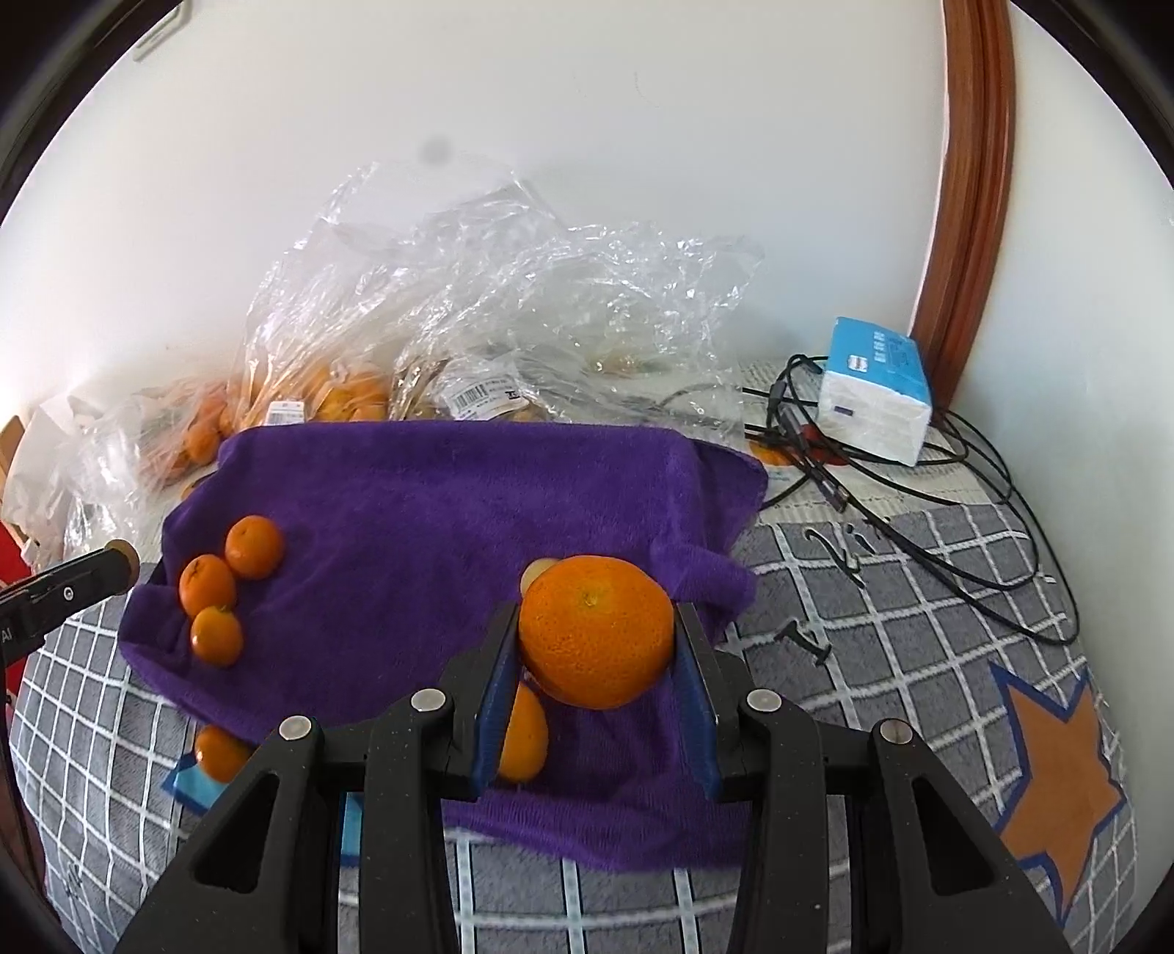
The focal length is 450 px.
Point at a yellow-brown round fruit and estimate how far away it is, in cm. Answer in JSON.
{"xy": [593, 621], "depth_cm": 10.0}
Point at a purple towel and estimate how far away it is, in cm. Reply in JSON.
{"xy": [417, 525], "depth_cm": 25.3}
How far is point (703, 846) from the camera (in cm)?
12.2
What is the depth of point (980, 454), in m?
0.315
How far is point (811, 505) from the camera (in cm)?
26.2
